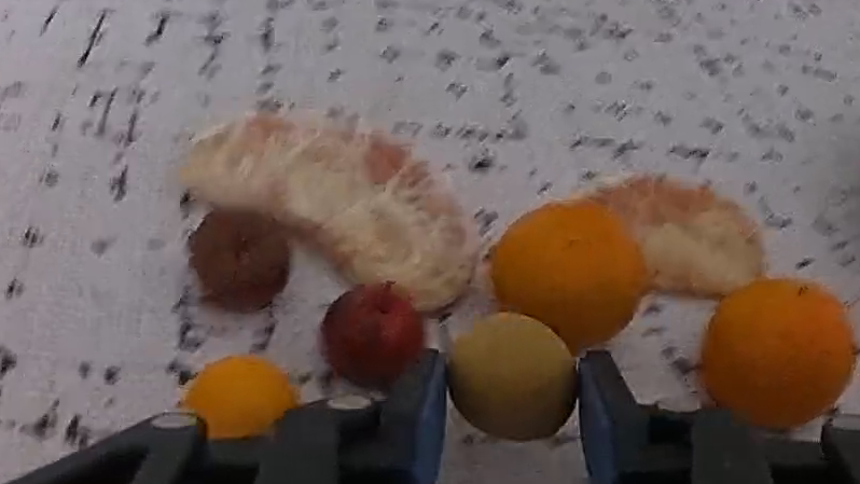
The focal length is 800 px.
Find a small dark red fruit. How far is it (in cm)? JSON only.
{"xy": [372, 333], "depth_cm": 17.4}
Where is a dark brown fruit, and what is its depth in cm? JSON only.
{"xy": [240, 256], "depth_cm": 18.2}
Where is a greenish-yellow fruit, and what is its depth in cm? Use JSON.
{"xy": [510, 367], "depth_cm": 13.5}
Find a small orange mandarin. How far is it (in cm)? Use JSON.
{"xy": [779, 343], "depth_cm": 18.9}
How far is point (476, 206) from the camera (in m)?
0.246
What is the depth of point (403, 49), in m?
0.300
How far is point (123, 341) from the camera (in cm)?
17.0
